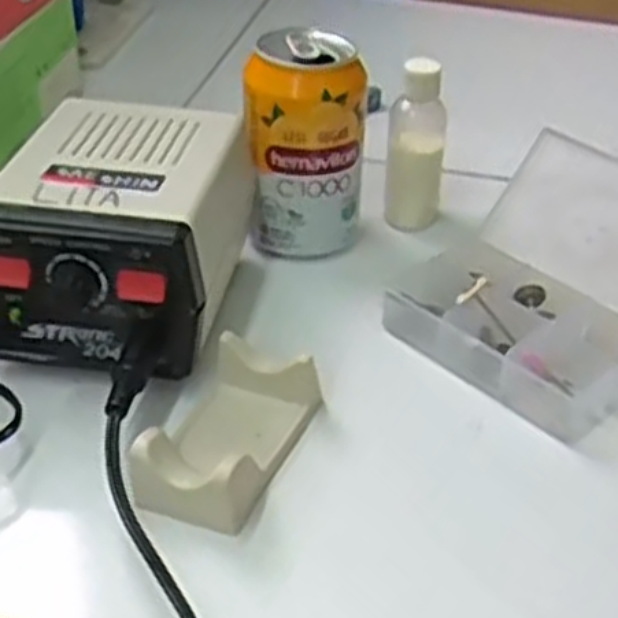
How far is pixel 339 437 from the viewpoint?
458mm

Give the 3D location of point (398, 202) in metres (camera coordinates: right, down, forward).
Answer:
(0.052, -0.062, 0.590)

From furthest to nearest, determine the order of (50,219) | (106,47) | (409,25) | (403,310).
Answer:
(409,25)
(106,47)
(403,310)
(50,219)

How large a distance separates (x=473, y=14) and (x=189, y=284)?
21.11 inches

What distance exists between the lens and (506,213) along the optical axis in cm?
55.3

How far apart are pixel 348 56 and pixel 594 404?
0.209m

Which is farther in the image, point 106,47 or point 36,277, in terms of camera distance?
point 106,47

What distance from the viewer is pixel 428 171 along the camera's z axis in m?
0.573

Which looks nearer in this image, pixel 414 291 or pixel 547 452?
pixel 547 452

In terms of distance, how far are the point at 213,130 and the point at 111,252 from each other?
99mm

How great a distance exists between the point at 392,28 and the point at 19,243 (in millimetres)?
534

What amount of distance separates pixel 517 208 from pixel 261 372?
18.2 centimetres

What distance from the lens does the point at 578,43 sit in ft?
2.833

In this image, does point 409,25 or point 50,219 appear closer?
point 50,219

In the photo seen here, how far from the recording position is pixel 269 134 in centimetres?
52.0

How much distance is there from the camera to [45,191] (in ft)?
1.466

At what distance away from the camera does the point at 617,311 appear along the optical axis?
0.487 metres

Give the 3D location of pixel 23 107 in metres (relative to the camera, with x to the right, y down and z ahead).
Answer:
(-0.172, -0.122, 0.626)

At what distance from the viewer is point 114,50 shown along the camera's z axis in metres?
0.778

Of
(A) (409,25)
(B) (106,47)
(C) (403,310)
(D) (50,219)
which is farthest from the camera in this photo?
(A) (409,25)

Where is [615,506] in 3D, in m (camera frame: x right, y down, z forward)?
(0.129, 0.083, 0.430)

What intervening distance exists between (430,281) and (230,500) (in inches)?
7.07

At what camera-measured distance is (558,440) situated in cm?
45.3
